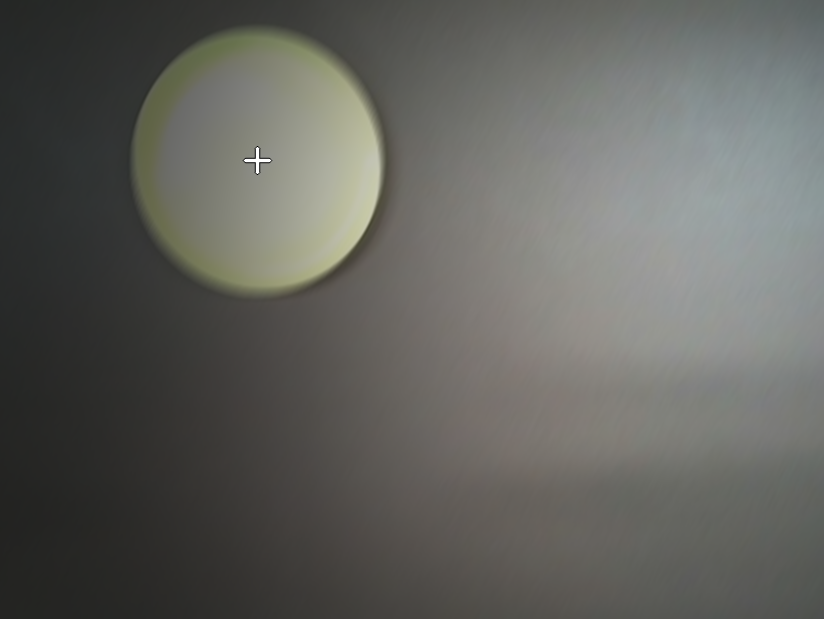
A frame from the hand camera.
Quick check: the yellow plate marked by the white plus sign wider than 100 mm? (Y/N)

Y

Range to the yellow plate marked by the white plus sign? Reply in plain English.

From where the picture was taken, the yellow plate marked by the white plus sign is about 537 mm away.

